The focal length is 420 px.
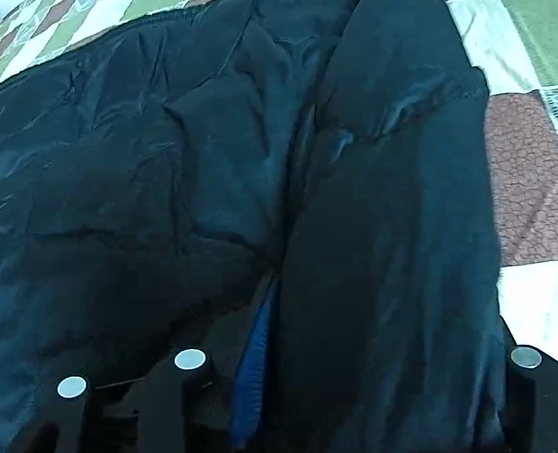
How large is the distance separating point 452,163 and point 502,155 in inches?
3.77

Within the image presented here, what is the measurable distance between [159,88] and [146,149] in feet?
0.174

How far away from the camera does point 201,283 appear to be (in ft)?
0.481

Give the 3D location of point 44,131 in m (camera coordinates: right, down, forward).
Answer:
(-0.158, -0.056, 0.236)

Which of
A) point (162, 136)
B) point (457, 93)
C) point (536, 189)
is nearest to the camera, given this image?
point (457, 93)

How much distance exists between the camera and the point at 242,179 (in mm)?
155

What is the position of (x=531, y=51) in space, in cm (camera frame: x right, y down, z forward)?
(15.1, -10.5, 19.9)

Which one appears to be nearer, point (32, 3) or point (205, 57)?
point (205, 57)

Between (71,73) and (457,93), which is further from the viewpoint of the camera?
(71,73)

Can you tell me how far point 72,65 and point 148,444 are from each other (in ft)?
0.934

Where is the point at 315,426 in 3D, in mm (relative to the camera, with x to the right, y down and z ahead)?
(6, 45, 85)

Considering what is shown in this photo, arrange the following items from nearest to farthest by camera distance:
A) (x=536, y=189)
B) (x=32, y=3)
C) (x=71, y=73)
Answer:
(x=536, y=189) → (x=71, y=73) → (x=32, y=3)

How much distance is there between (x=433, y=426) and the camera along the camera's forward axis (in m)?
0.072

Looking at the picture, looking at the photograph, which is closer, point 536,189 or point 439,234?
point 439,234

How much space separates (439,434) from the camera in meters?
0.071

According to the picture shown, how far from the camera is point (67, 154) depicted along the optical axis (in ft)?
0.681

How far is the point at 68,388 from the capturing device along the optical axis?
72 millimetres

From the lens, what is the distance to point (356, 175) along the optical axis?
0.111 metres

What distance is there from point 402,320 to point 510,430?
3.4cm

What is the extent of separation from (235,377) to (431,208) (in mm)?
61

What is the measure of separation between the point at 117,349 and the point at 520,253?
0.166 m

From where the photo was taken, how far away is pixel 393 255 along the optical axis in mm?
94

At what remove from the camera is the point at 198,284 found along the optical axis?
147 mm
